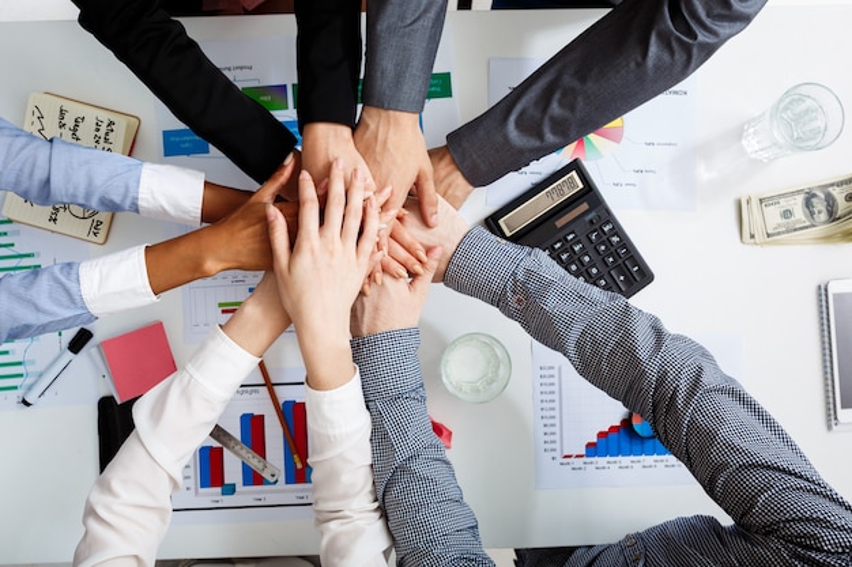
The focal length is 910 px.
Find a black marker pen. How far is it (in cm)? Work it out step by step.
Pixel: (56, 367)
Edge pixels: (23, 404), (89, 331)
Size in the image = sqrt((89 - 23)^2 + (404 - 331)^2) = 98 px
True size ≈ 13.1 cm
Distance = focal length * true size / size in the image = 910 * 13.1 / 98 = 121.6 cm
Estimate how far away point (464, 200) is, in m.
1.204
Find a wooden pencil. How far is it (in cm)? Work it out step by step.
Pixel: (281, 415)
Edge pixels: (260, 359), (300, 468)
Size in the image = sqrt((300 - 260)^2 + (468 - 359)^2) = 116 px
True size ≈ 15.5 cm
Distance = focal length * true size / size in the image = 910 * 15.5 / 116 = 121.6 cm
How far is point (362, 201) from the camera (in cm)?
110.9
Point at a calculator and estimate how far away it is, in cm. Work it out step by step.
Pixel: (575, 230)
Edge pixels: (521, 195), (652, 280)
Size in the image = sqrt((652 - 521)^2 + (280 - 195)^2) = 156 px
True size ≈ 20.6 cm
Distance = focal length * true size / size in the image = 910 * 20.6 / 156 = 120.2 cm
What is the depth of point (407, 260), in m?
1.132
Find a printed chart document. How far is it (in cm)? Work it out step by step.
Pixel: (618, 150)
Edge pixels: (490, 104), (694, 163)
Size in the image = sqrt((694 - 490)^2 + (163 - 104)^2) = 212 px
True size ≈ 28.4 cm
Distance = focal length * true size / size in the image = 910 * 28.4 / 212 = 121.9 cm
